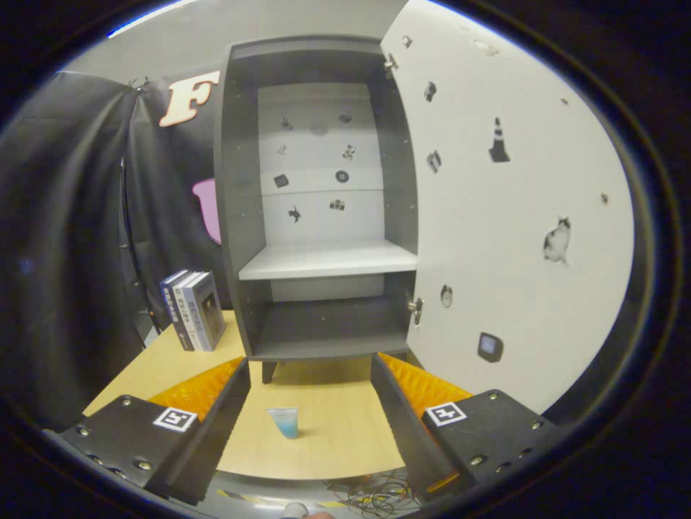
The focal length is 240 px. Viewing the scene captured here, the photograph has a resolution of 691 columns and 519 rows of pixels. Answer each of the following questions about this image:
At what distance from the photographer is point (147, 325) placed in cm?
73.7

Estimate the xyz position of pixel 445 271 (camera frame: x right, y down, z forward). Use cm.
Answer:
(14.7, 1.8, 32.3)

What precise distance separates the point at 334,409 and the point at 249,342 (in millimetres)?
245

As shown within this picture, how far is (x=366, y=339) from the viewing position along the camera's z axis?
1.603 feet

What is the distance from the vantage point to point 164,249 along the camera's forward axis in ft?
2.36

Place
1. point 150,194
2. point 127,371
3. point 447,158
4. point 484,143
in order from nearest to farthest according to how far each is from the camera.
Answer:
point 484,143, point 447,158, point 127,371, point 150,194

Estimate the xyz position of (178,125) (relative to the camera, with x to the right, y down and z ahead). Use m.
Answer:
(-0.629, -0.633, 0.610)

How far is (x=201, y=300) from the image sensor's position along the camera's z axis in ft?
1.90

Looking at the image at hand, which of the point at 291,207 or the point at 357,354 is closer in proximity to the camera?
the point at 357,354

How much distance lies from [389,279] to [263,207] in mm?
420

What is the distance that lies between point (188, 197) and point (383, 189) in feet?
2.24

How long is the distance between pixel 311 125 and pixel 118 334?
45.52 inches

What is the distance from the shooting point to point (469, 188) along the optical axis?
0.814 ft

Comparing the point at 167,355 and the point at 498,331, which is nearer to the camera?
the point at 498,331

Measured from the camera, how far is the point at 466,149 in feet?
0.77

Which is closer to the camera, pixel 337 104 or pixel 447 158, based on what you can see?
pixel 447 158

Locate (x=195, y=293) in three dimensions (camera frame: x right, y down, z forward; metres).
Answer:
(-0.413, 0.107, 0.553)

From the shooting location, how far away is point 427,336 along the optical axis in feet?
1.21

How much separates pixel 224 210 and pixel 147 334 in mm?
914

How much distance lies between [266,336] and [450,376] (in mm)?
398

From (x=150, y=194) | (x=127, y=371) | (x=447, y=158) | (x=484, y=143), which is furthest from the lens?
(x=150, y=194)

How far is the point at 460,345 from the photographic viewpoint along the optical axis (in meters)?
0.27

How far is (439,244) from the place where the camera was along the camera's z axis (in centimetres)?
33.8
